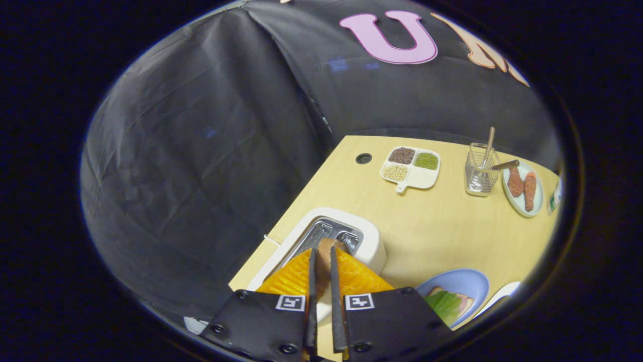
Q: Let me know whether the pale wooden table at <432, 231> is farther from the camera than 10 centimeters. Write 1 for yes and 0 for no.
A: 1
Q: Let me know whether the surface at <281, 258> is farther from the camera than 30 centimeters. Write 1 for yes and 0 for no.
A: 0
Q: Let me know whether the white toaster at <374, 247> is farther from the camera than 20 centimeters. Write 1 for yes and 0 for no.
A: 0
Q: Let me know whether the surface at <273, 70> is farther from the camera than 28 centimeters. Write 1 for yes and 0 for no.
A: 1
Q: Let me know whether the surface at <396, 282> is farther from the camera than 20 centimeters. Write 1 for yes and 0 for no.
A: 1
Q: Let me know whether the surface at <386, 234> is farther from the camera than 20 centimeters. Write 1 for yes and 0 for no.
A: 1
